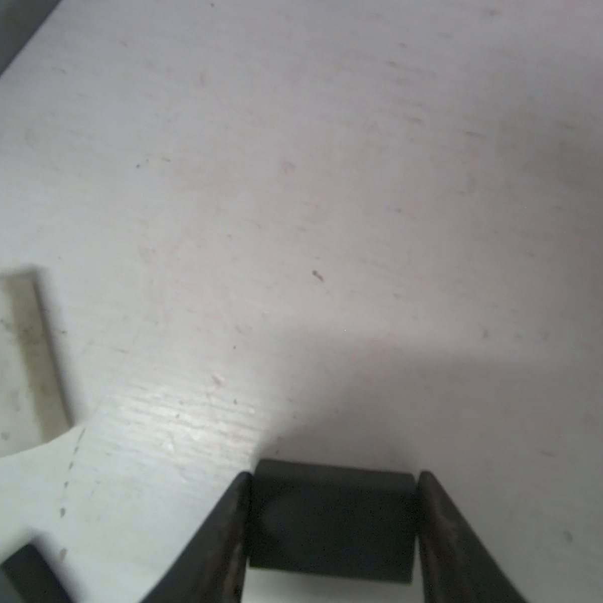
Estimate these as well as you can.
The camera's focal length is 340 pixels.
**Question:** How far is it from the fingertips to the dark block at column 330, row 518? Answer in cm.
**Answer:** About 1.1 cm straight-line.

